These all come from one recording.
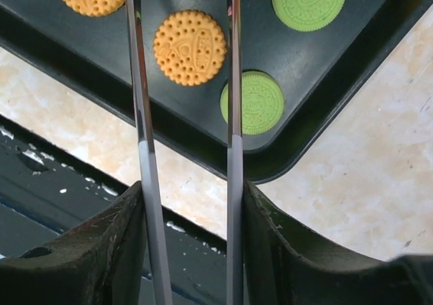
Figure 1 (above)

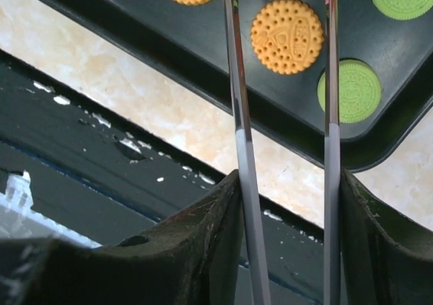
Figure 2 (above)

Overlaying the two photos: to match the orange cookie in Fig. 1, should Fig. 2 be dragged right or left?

Left

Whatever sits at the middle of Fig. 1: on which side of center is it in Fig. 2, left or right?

Right

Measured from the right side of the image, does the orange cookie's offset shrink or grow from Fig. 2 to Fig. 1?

Grow

